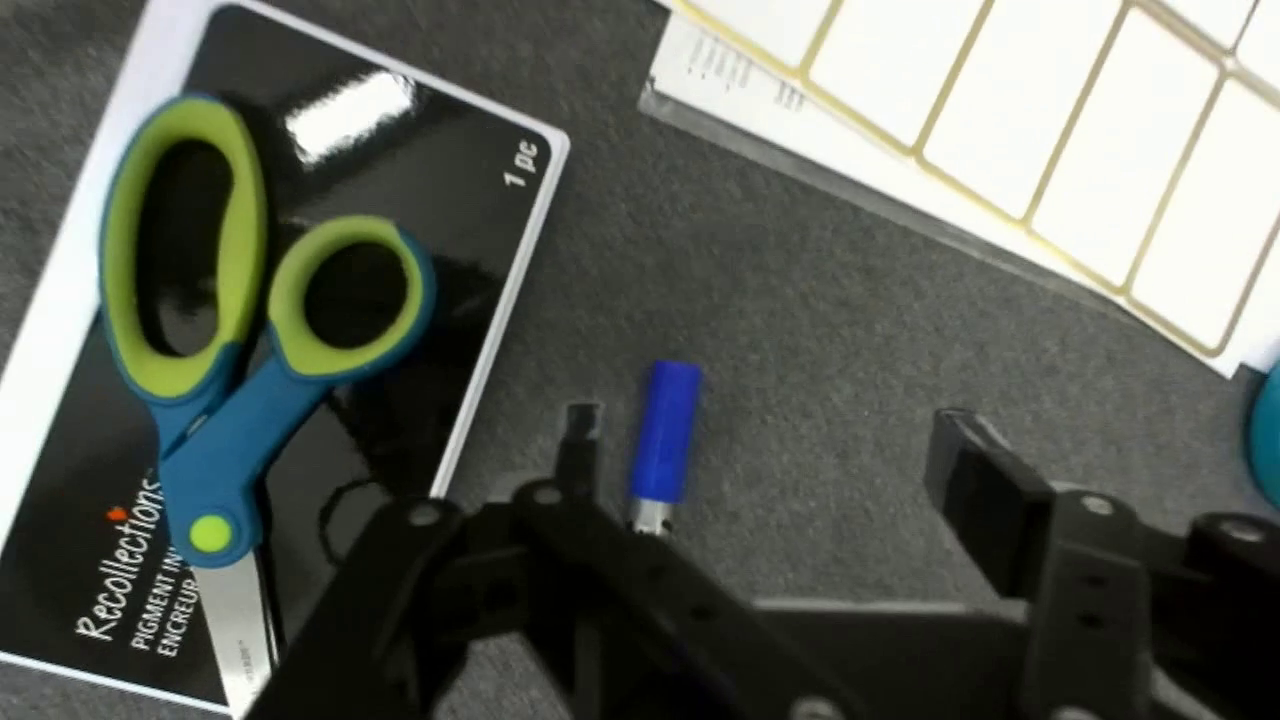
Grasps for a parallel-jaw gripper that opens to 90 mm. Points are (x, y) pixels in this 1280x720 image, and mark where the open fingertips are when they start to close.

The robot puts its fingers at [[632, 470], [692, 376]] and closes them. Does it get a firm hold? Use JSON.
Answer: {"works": false, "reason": "too_narrow"}

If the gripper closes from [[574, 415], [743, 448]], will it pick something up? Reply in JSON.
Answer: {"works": true}

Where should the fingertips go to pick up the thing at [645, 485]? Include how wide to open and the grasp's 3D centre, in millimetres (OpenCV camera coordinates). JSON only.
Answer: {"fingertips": [[604, 427], [714, 444]], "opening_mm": 39, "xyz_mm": [7, 25, 246]}

